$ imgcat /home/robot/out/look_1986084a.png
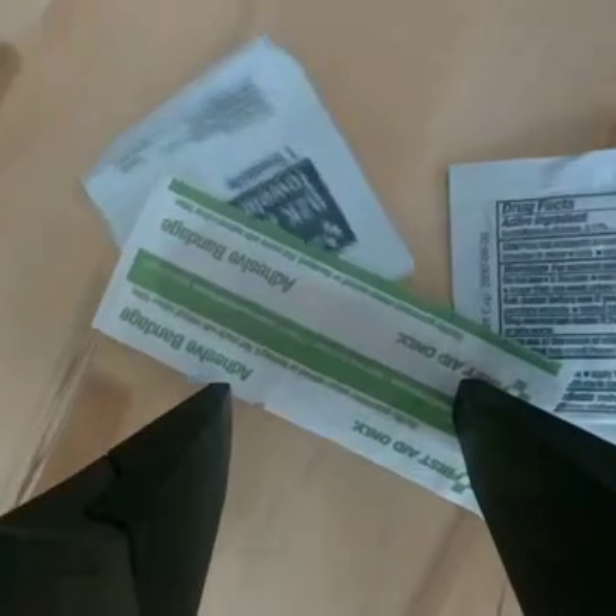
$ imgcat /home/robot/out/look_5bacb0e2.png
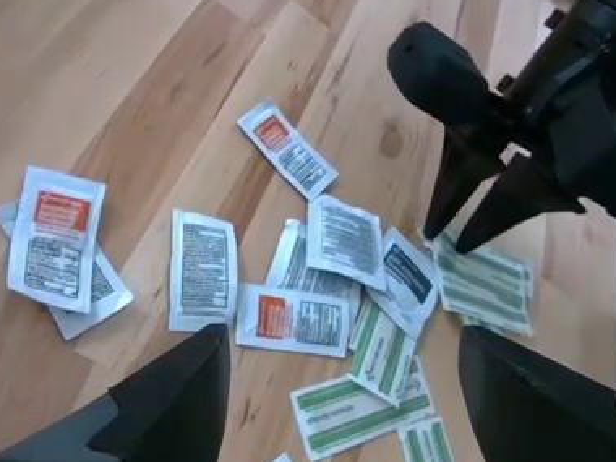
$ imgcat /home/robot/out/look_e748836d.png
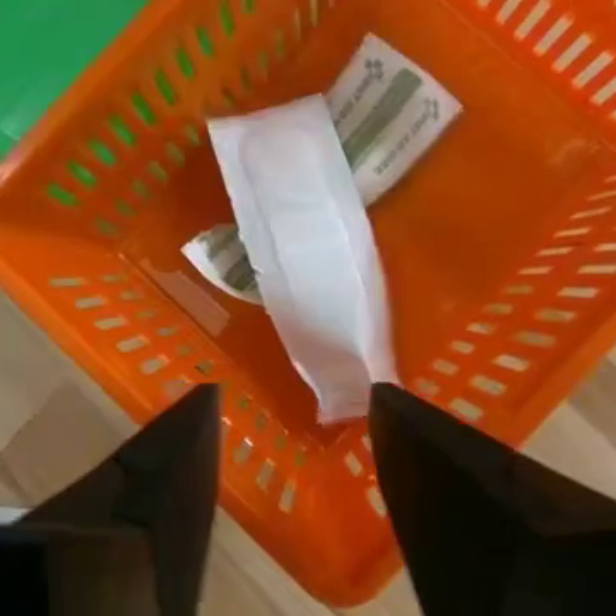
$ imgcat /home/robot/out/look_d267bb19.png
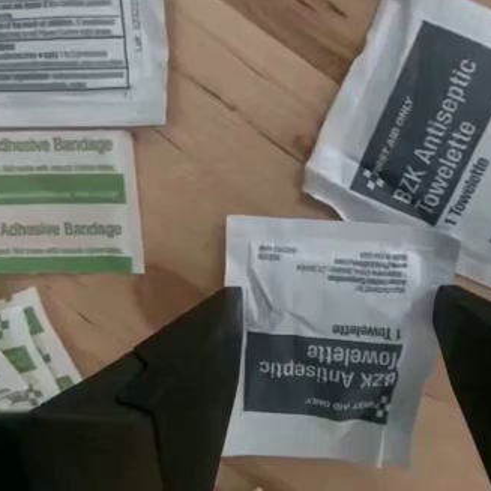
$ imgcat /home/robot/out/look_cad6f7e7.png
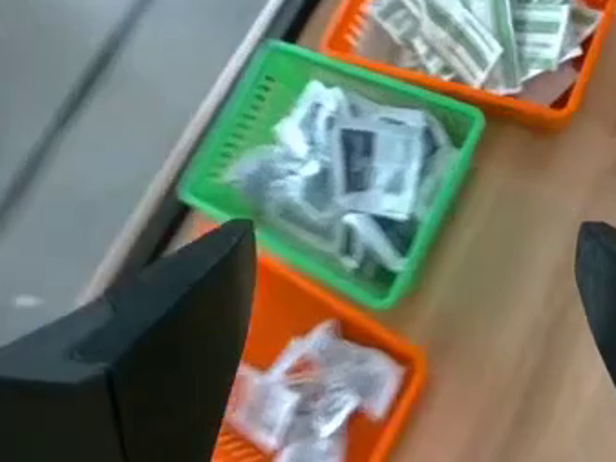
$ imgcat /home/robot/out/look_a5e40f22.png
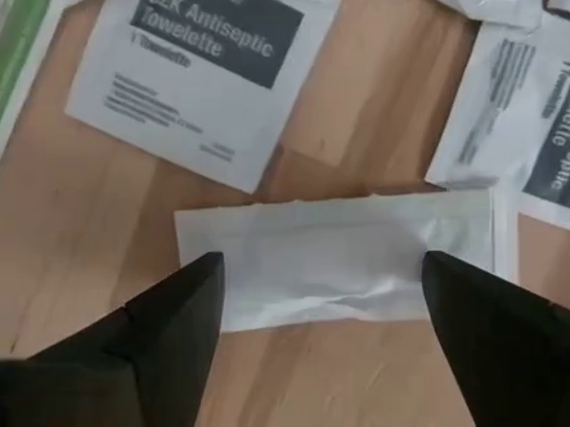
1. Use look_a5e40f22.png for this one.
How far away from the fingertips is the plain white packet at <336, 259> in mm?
The fingertips are 6 mm from the plain white packet at <336, 259>.
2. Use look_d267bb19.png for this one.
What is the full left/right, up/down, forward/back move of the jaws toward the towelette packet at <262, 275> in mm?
About 19 mm to the left, 6 mm up and 4 mm forward.
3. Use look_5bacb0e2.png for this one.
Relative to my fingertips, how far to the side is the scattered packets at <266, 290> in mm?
Probably 30 mm to the left.
